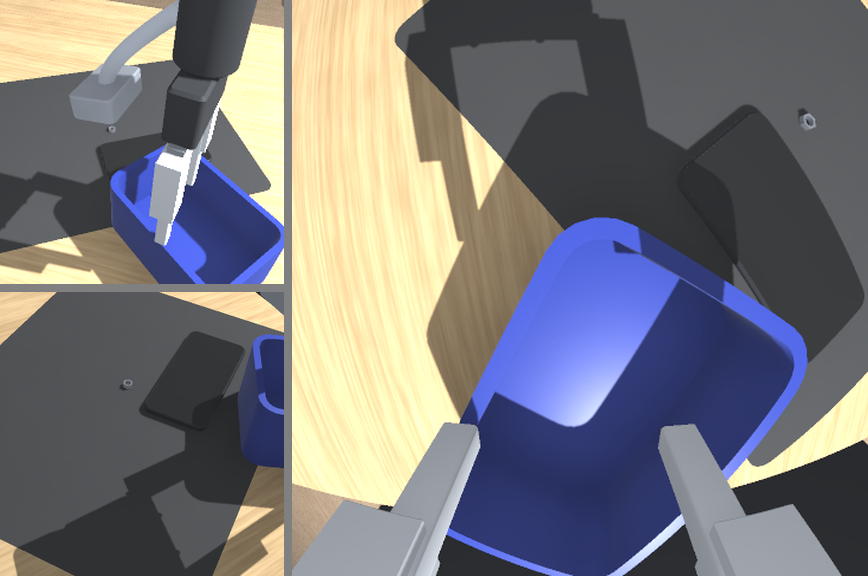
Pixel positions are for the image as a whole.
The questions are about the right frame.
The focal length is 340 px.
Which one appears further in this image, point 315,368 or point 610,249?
point 315,368

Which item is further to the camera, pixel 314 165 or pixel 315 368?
pixel 315 368

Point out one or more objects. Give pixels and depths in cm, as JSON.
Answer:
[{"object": "bin", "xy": [613, 400], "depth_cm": 19.5}, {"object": "nut", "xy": [805, 122], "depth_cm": 16.0}, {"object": "phone", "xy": [774, 229], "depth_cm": 17.0}]

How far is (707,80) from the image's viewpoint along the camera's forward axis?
16.3 centimetres

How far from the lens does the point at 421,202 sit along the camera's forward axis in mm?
178

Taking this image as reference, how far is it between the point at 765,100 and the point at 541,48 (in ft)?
0.45

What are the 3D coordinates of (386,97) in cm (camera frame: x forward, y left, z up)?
(16.5, 12.1, 12.1)

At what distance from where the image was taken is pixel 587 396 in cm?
19.5

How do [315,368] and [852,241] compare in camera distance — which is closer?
[852,241]

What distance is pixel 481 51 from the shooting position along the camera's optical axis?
0.16m

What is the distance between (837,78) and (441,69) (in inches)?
10.44

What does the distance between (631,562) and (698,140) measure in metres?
0.23

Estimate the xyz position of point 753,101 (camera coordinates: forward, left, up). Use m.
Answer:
(0.164, -0.105, 0.111)

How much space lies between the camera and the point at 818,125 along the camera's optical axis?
6.48 inches

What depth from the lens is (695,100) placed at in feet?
0.54

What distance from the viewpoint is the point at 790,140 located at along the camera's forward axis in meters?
0.17

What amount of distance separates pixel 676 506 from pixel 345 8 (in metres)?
0.39

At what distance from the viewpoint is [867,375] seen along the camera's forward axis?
19.6 centimetres
